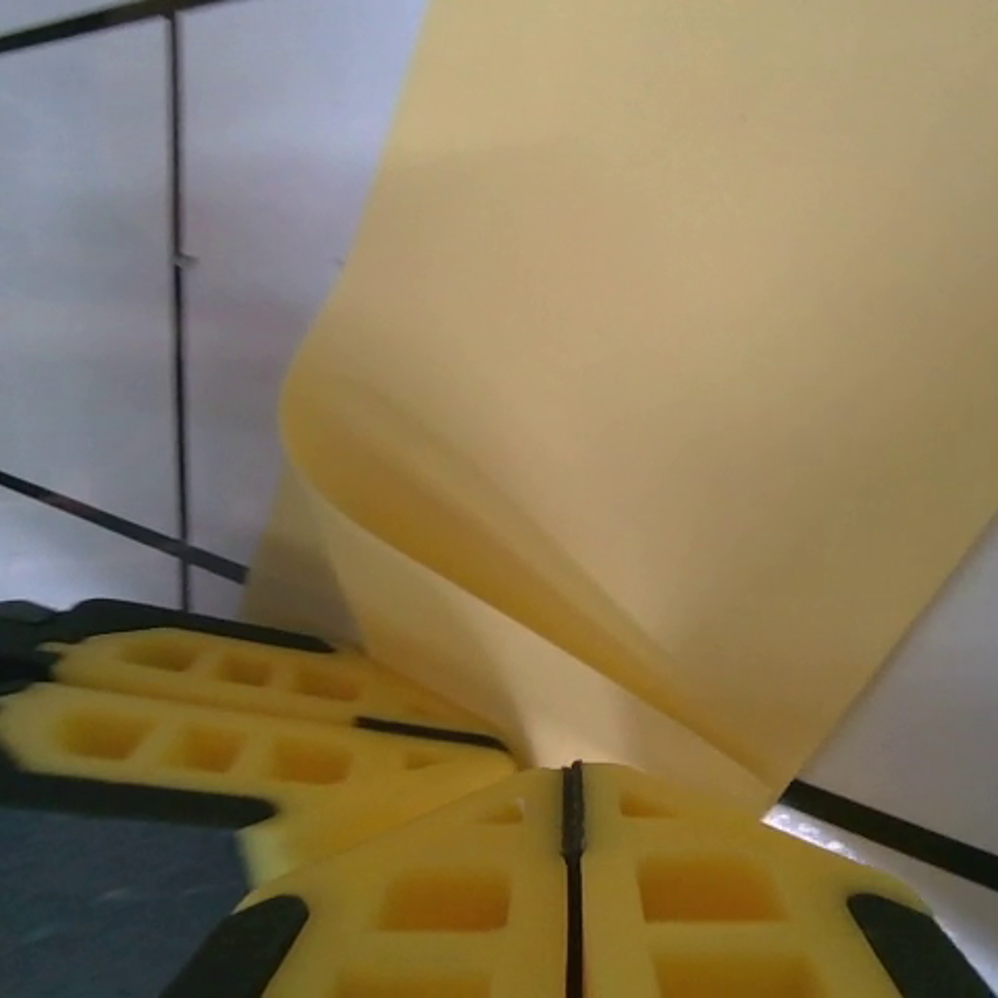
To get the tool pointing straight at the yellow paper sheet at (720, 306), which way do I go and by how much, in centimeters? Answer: Lining up the fingers on the yellow paper sheet at (720, 306) means moving them 1.6 centimeters right and 5.1 centimeters up.
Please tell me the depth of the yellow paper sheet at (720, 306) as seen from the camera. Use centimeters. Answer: The yellow paper sheet at (720, 306) sits 9.3 centimeters from the camera.
